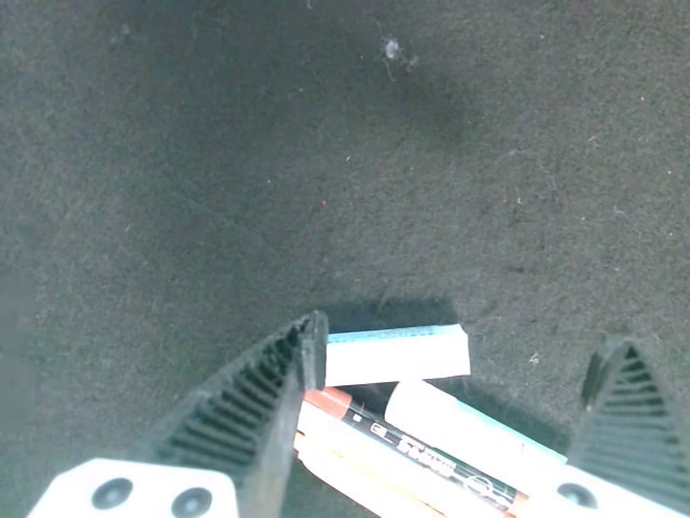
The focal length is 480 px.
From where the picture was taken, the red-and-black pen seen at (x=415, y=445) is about 7.6 inches away.
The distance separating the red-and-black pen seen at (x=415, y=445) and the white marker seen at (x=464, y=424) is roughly 0.8 inches.
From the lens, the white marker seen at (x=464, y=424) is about 7.4 inches away.
